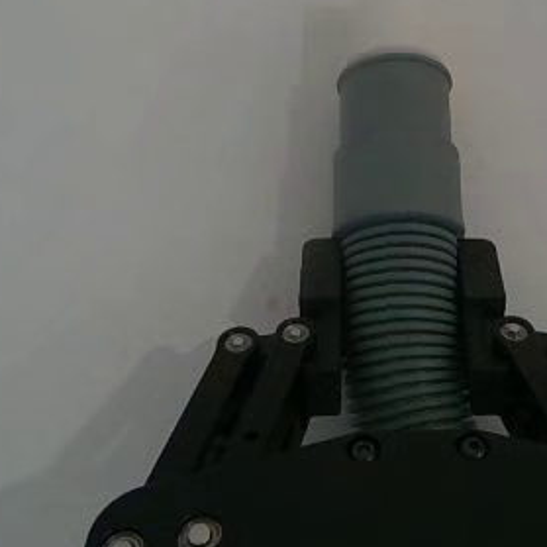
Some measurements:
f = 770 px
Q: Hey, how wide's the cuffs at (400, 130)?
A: 22 millimeters
